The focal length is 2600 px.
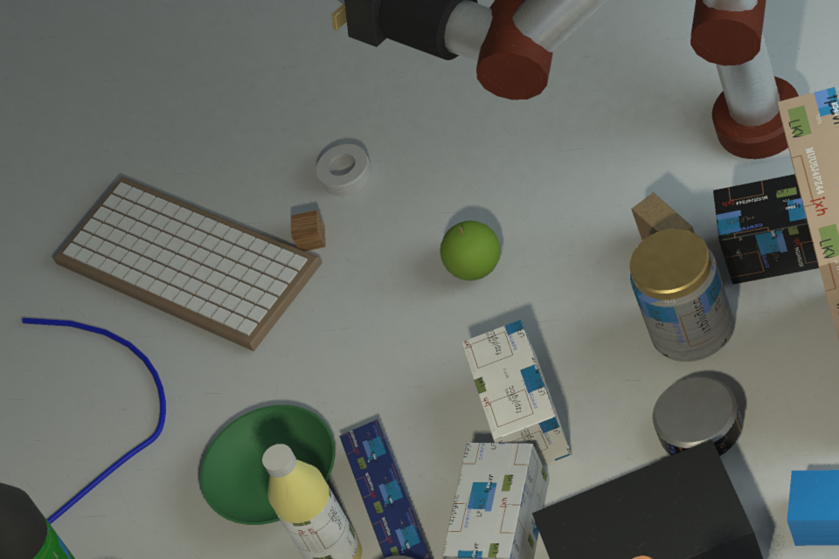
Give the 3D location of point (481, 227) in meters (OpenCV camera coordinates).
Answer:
(0.066, -0.055, 2.765)

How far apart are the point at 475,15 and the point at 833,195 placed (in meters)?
0.455

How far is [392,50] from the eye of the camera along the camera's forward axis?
3.036 metres

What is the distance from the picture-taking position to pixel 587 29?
2969 millimetres

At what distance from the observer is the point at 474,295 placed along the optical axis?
2.781m

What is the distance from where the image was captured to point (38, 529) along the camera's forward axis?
2540 millimetres

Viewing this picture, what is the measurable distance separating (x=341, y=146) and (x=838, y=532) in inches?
31.05

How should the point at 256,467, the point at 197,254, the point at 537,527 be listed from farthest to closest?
1. the point at 197,254
2. the point at 256,467
3. the point at 537,527

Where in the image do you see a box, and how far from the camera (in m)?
(496, 503), 2.528 m

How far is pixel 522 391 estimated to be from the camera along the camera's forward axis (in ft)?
8.521

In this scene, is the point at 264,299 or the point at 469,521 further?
the point at 264,299

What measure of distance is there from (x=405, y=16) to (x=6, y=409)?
2.126 feet

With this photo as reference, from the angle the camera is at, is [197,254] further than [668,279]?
Yes

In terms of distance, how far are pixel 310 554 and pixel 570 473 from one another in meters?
0.272

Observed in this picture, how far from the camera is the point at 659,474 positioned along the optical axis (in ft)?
8.198

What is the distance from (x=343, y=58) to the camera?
3.050 m

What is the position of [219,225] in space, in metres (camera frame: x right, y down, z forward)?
(-0.224, -0.060, 2.923)

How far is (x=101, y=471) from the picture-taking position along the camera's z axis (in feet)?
9.121
